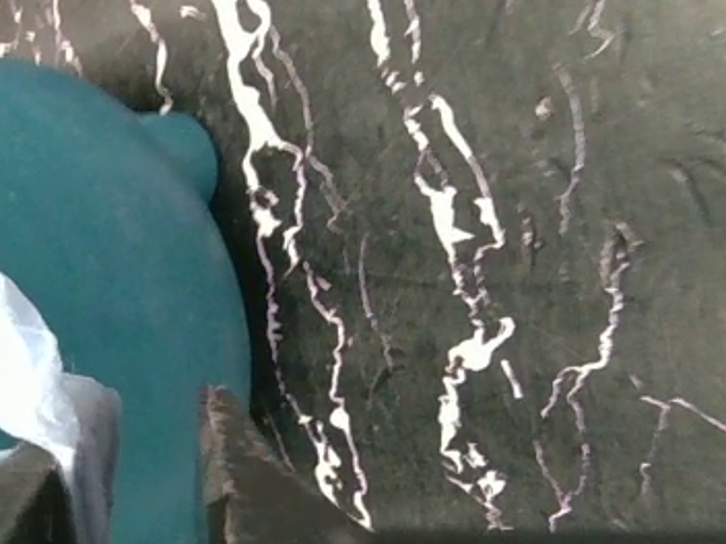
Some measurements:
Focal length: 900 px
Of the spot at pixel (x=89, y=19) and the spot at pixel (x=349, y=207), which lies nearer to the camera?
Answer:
spot at pixel (x=349, y=207)
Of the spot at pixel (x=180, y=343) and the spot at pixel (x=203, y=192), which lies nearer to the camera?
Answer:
spot at pixel (x=180, y=343)
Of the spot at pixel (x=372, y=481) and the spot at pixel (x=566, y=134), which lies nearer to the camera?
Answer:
spot at pixel (x=566, y=134)
